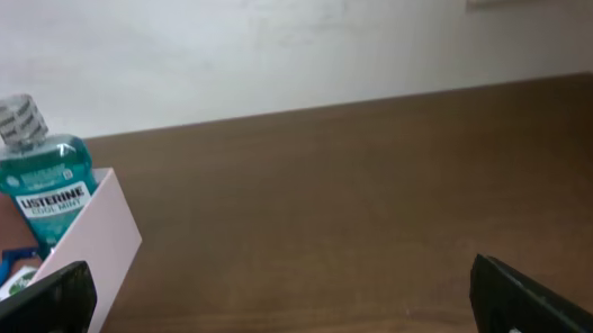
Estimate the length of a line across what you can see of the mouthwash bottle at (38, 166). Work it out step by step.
True size ≈ 7.8 cm
Opposite edges: (1, 191), (81, 140)
Size in pixels = √((81 - 1)² + (191 - 140)²) = 95 px
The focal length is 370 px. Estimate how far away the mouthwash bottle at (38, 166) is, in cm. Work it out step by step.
Depth = focal length × true size / size in pixels = 370 × 7.8 / 95 = 30.4 cm
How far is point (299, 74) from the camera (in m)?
0.608
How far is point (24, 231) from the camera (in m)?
0.378
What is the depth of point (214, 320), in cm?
29.6
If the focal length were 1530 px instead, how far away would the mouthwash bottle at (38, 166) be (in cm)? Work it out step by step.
Depth = focal length × true size / size in pixels = 1530 × 7.8 / 95 = 125.6 cm
